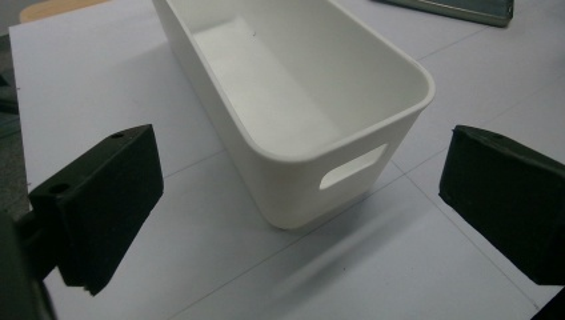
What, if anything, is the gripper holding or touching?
The gripper is not holding anything.
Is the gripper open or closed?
It is open.
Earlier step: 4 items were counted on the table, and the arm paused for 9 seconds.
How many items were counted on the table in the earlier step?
In the earlier step, 4 items were counted on the table.
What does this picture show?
A white plastic bin with rounded corners and a slot handle sits on a white surface marked with thin lines, between two dark gripper fingers.
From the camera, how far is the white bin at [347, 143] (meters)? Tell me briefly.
0.119 metres from the camera.
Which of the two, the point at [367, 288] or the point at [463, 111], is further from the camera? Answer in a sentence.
I think the point at [463, 111].
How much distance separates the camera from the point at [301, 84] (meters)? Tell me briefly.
Estimated at 0.266 metres.
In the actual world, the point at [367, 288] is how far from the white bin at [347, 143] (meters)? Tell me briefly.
Estimated: 0.105 metres.
